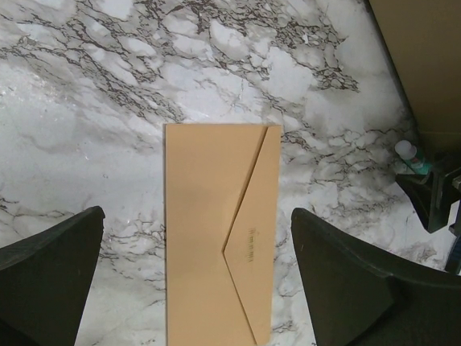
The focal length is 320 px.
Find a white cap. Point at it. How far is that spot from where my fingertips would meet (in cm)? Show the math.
Where the fingertips would meet: at (196, 215), depth ≈ 14.9 cm
White cap: at (404, 147), depth ≈ 37.4 cm
Ahead = object depth − fingertip depth = 37.4 − 14.9 = 22.5 cm
Right of the fingertips ≈ 23.8 cm
Down from the fingertips ≈ -5.2 cm
Total distance = √(ahead² + right² + down²) = √(22.5² + 23.8² + (-5.2)²) = 33.2 cm
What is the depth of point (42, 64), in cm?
19.6
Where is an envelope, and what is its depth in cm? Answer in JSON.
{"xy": [221, 166], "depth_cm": 26.8}
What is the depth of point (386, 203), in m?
0.393
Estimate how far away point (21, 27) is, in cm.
18.8
